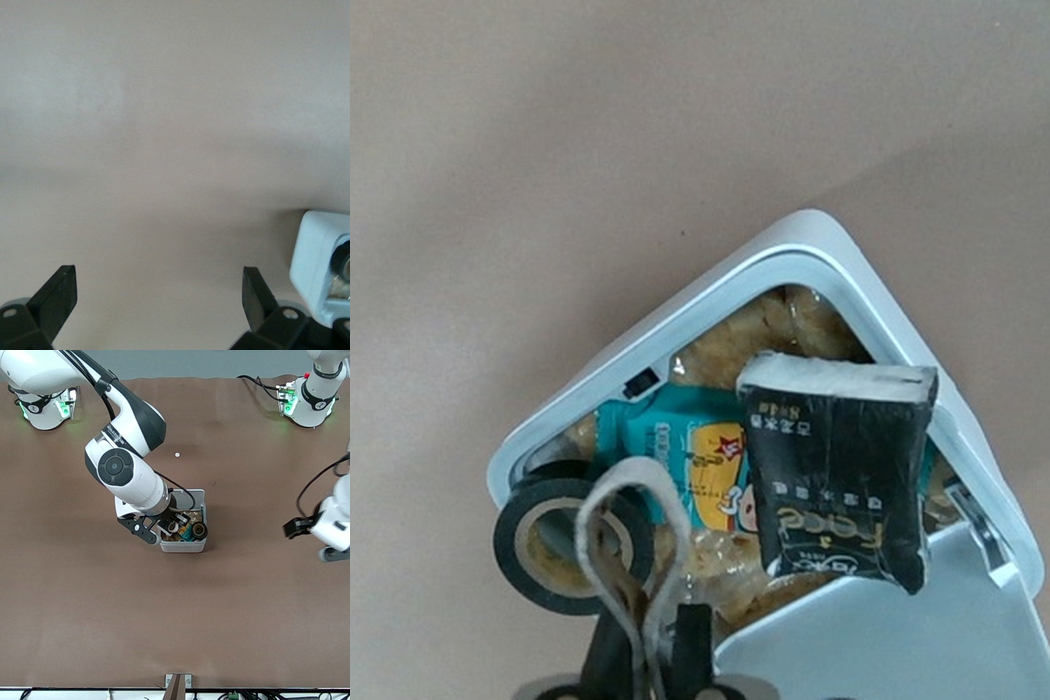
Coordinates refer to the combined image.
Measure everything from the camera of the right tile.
Operator: Guess how far the black packet at x=833, y=474 is from the lens. (in centimetres)
Robot: approx. 20.3 centimetres
Operator: Guess how far the tape roll at x=549, y=547 is from the lens. (in centimetres)
Robot: approx. 25.8 centimetres
Operator: Tell me how wide the black packet at x=833, y=474 is. (in centimetres)
Robot: approx. 4.8 centimetres
